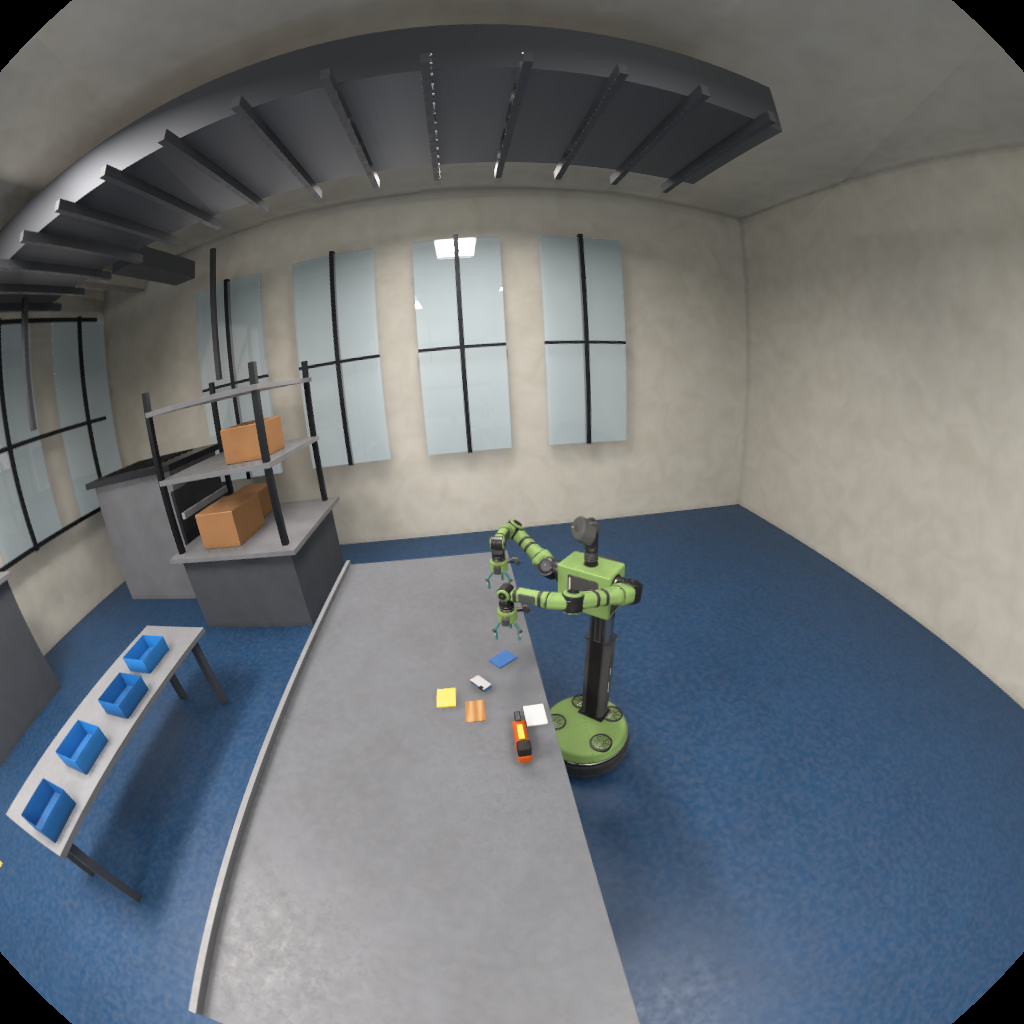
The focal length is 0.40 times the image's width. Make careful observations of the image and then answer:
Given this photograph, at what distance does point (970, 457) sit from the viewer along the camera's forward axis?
1993 mm

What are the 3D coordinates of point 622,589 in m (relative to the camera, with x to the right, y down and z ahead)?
(0.461, 0.323, 1.636)

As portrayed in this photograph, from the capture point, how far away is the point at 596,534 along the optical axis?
1740 millimetres

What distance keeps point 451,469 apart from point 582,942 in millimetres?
5174

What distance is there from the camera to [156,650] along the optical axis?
1.973 metres

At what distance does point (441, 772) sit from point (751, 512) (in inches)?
243.82

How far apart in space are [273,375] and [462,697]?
4.954 metres

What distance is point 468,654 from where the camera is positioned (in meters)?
2.054

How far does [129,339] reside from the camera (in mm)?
3944

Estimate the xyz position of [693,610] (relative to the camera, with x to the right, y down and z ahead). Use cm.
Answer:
(177.2, 96.2, 362.8)

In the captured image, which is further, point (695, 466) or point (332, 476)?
point (695, 466)

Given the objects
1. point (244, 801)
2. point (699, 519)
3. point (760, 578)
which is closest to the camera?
point (244, 801)

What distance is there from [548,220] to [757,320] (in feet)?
11.207

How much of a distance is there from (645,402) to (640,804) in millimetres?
4962

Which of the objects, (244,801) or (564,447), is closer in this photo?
(244,801)

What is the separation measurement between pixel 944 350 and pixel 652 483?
4454 mm

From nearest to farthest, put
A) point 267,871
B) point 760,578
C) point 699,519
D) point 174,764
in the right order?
point 267,871
point 174,764
point 760,578
point 699,519

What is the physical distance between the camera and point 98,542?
3.925 meters

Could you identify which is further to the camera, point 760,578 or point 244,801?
point 760,578

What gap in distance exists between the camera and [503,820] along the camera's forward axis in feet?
3.757

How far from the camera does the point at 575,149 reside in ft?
6.504

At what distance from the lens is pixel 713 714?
7.896 feet

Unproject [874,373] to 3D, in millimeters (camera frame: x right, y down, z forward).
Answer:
(4037, -1542, 3069)
